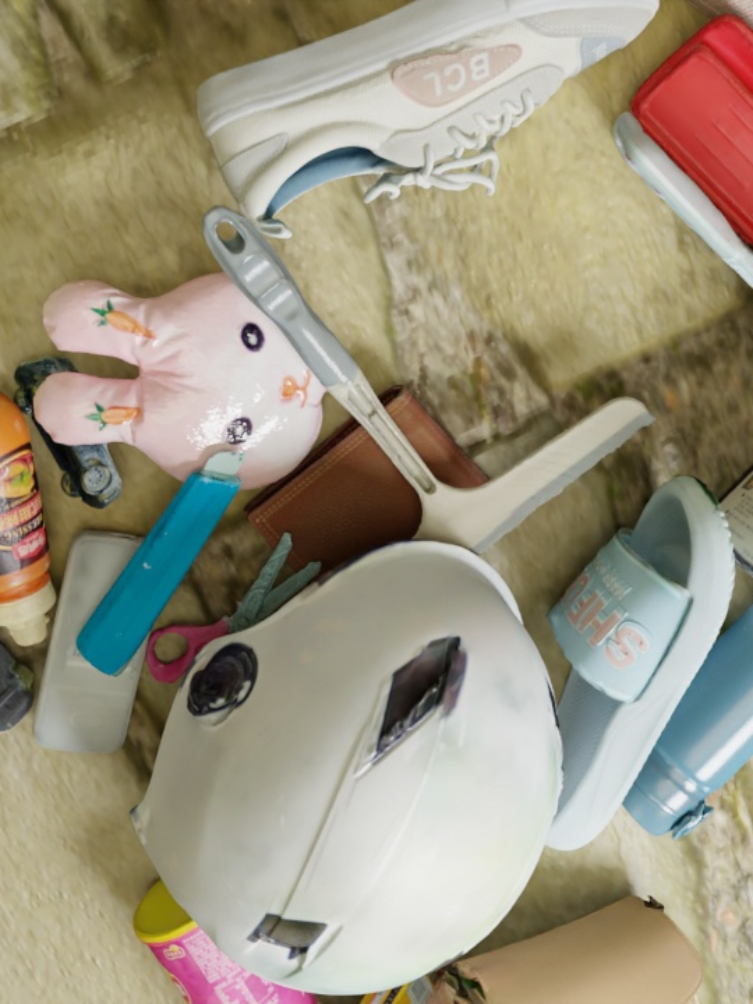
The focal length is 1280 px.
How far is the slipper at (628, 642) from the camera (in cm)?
74.9
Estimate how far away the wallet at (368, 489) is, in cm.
74.4
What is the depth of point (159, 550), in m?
0.694
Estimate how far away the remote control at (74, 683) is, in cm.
74.8
